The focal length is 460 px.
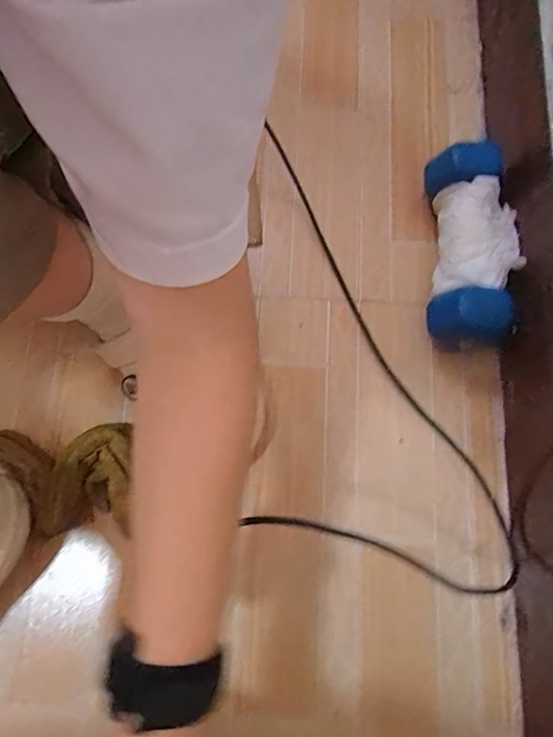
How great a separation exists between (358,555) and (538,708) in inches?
7.33

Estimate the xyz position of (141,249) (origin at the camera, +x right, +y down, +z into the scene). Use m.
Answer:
(-0.049, -0.043, 0.167)

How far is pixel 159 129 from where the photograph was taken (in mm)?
129

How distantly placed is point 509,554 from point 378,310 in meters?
0.25

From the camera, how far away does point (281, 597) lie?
0.41 meters

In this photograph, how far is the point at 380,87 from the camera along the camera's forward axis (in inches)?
21.08

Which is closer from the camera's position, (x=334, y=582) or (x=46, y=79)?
(x=46, y=79)

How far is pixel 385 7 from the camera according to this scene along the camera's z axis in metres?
0.56

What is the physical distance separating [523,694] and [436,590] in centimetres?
11.4

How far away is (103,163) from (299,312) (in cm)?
33.8

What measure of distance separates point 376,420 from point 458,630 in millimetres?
187

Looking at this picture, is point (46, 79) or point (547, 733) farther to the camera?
point (547, 733)

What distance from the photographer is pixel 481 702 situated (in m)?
0.38

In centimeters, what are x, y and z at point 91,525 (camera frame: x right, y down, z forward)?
(-16.7, 14.1, 41.6)

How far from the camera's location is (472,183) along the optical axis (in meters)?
0.43

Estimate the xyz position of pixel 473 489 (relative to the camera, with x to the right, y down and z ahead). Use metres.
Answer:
(0.178, 0.109, 0.419)

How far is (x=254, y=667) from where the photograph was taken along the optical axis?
39.4 cm

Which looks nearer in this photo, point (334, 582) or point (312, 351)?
point (334, 582)

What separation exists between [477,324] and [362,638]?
28.8 centimetres

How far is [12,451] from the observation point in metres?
0.41

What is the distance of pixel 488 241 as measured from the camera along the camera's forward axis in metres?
0.42
